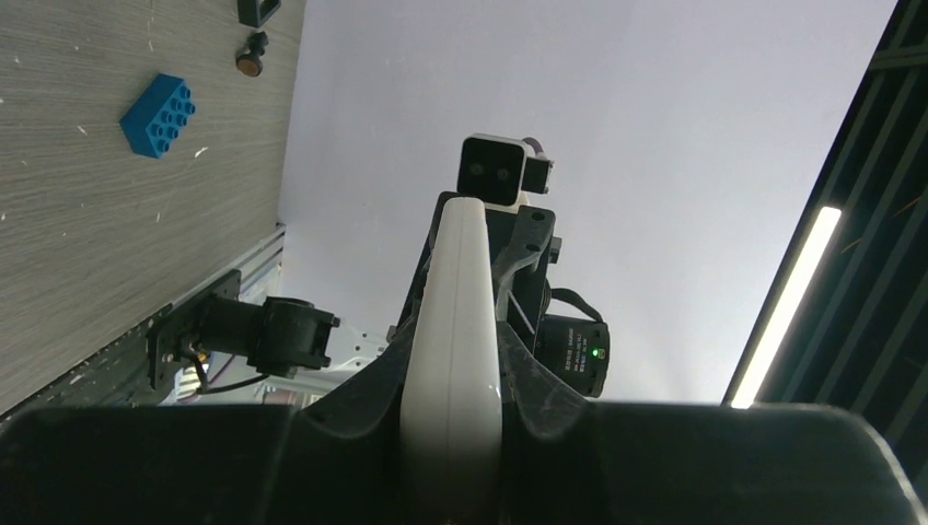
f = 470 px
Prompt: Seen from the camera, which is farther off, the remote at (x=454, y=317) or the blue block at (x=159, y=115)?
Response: the blue block

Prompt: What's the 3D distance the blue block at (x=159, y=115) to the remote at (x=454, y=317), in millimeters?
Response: 378 mm

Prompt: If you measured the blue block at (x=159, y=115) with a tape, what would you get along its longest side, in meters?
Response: 0.069 m

